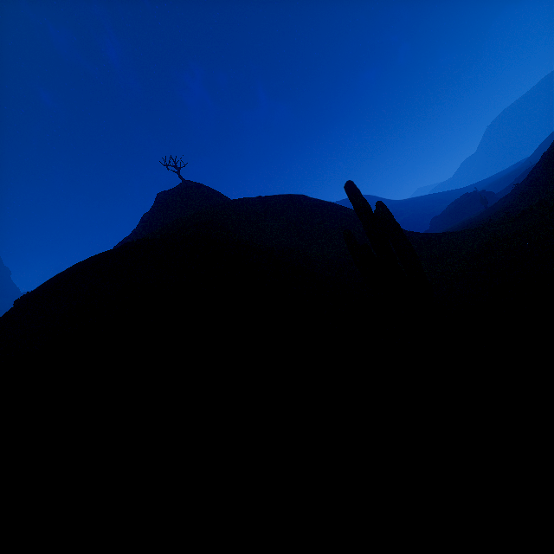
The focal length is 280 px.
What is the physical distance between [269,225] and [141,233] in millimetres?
16193

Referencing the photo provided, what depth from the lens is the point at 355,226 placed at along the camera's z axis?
2405 cm

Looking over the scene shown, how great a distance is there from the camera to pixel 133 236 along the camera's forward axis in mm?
30531

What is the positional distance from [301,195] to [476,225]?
58.0 feet

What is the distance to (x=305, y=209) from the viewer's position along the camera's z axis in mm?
26359

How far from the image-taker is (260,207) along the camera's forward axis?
25.1 m

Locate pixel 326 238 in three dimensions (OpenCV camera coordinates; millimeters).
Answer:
(4138, -3203, 23031)

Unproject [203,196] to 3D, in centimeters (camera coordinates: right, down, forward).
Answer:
(-819, -897, 3103)

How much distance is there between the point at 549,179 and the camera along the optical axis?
2217 cm

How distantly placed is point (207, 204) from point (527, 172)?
7544cm

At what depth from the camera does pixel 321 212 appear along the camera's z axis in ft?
86.4

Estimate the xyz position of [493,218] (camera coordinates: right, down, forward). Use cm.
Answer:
(1973, -532, 2520)

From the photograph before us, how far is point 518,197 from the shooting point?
2611 cm

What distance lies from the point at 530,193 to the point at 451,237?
11010 millimetres

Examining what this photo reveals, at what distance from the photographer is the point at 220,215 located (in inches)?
784

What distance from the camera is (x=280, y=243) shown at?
69.6 feet
